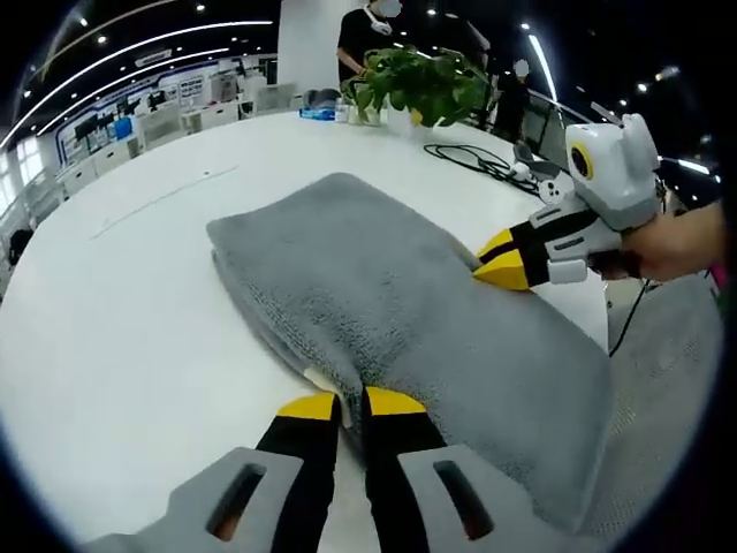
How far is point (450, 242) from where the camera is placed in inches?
8.05

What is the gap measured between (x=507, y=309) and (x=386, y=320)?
3.85 inches

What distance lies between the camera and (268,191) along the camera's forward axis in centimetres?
28.4

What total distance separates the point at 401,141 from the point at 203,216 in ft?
1.676

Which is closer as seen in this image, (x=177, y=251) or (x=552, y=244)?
(x=552, y=244)

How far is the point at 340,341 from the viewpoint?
12.9 centimetres

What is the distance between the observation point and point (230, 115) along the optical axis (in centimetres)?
179.7

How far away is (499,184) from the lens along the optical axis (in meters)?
0.428

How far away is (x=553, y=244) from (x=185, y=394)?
0.276 m

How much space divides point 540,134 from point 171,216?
6836mm

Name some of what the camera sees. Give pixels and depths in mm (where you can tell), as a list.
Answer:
- white tabletop (115, 323)
- black cable (472, 156)
- grey towel (403, 300): 155 mm
- person (369, 29)
- potted plant (420, 75): 424 mm

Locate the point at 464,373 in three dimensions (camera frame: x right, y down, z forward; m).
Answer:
(0.059, 0.054, 0.125)

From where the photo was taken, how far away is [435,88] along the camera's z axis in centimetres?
43.2

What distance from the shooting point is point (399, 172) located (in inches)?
14.69

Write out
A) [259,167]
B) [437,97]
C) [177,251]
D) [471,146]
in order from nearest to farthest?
[177,251]
[259,167]
[437,97]
[471,146]

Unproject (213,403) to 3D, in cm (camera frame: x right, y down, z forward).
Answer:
(-8.6, 7.1, 10.9)

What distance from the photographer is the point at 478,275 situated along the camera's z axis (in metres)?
0.188
